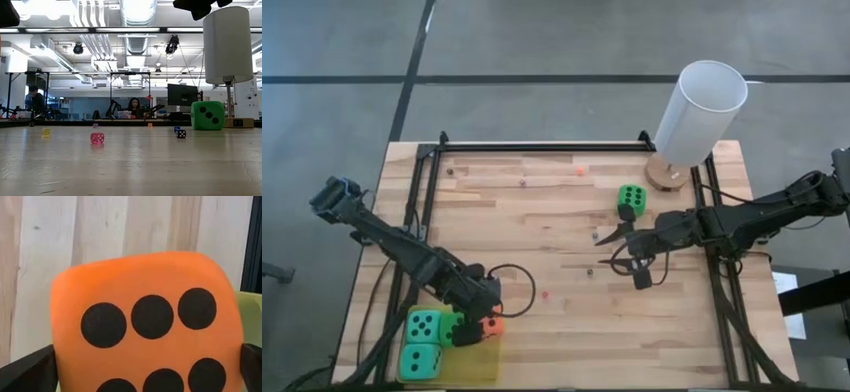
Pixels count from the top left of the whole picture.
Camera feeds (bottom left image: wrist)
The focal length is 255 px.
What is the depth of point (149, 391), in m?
0.097
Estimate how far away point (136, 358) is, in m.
0.095
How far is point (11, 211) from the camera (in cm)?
20.7
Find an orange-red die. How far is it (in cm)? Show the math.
Location: (146, 346)
Edges: (58, 363), (241, 339)
Span in the image = sqrt((241 - 58)^2 + (363 - 339)^2) = 185 px
True span: about 7.3 cm
Depth = focal length * true span / span in the image = 255 * 7.3 / 185 = 10.1 cm
